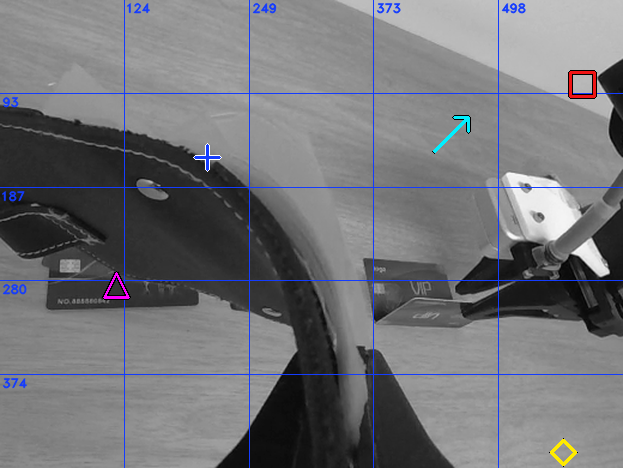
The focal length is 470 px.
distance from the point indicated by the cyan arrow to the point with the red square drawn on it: 26.5 centimeters
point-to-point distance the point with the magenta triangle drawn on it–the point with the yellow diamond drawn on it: 36.6 centimeters
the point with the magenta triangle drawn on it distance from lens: 29.2 centimeters
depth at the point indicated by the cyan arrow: 54.8 centimeters
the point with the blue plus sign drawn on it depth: 9.3 centimeters
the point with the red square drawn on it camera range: 67.0 centimeters
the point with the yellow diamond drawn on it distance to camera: 37.9 centimeters
